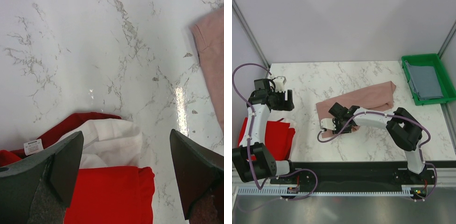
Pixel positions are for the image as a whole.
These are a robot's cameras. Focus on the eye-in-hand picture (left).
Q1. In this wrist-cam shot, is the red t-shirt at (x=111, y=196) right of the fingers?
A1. no

